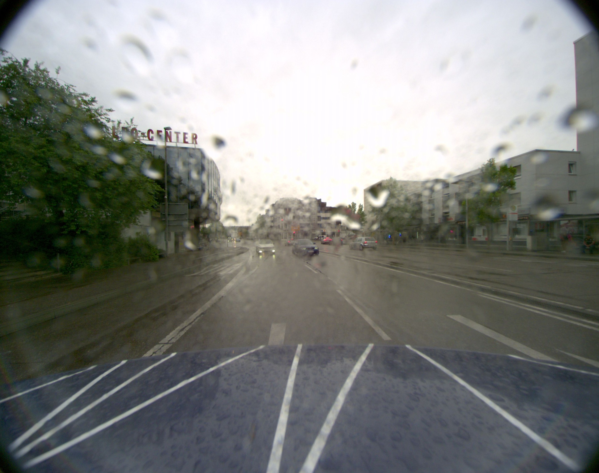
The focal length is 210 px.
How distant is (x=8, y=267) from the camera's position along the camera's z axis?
338 inches

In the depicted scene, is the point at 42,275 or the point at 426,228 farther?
the point at 426,228

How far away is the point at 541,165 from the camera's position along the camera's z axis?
19.7m

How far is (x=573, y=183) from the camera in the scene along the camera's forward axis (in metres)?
20.2

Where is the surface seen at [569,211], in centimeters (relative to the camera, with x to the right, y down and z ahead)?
(2589, -264, 2024)

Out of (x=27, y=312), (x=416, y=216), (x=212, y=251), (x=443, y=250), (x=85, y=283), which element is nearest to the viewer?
(x=27, y=312)

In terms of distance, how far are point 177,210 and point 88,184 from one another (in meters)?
12.4

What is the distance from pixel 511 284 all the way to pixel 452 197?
27.0 meters

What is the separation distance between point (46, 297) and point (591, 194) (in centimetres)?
3773

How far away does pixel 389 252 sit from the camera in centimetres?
1885

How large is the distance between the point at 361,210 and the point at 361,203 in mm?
1931

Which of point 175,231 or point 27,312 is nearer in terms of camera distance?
point 27,312

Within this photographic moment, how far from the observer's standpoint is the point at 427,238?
3415 cm

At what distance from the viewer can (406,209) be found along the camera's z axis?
31.2 metres

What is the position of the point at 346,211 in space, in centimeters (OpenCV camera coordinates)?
(1104, -668, 5073)

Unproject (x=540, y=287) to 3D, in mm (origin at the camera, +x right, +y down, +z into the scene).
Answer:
(7143, 1441, 6263)

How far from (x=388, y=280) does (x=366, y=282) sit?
920 mm

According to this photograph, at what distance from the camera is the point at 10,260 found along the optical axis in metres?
9.29

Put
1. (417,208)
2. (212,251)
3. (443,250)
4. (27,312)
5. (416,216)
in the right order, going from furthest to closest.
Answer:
(416,216) > (417,208) > (212,251) > (443,250) > (27,312)

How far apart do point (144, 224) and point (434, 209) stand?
3894 centimetres

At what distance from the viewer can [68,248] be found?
32.9 feet

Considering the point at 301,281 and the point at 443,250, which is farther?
the point at 443,250

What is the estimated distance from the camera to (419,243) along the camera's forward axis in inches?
1388
